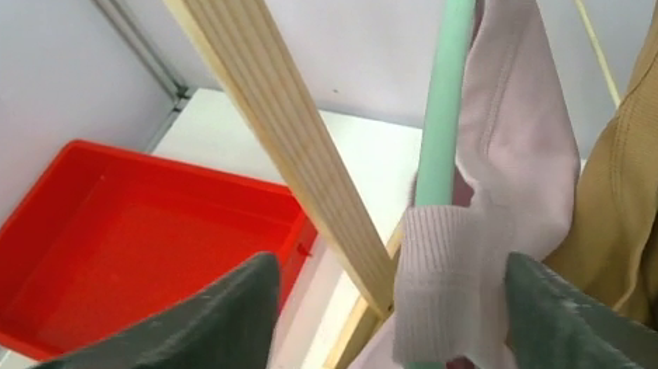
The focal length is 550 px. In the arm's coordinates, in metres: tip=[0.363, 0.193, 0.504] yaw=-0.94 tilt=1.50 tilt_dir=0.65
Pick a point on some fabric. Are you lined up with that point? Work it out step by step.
Fabric: at (435, 295)
Going straight down, the gripper lands at: (393, 265)
Gap right in the picture ≈ 0.010 m
Gap up in the picture ≈ -0.008 m
Picture right, in the arm's axes = (cos(yaw), sin(yaw)) = (cos(-0.94), sin(-0.94)) = (0.590, -0.808)
Picture up, in the arm's axes = (-sin(yaw), cos(yaw)) = (0.808, 0.590)
Move = gap right × picture right + gap up × picture up = 0.010 × (0.590, -0.808) + (-0.008) × (0.808, 0.590) = (-0.001, -0.013) m
Goal = tip + move = (0.363, 0.193) + (-0.001, -0.013) = (0.362, 0.180) m
Distance to move = √((-0.001)² + (-0.013)²) = 0.013 m
Lined up (within 0.02 m)? 0.013 < 0.02, so yes
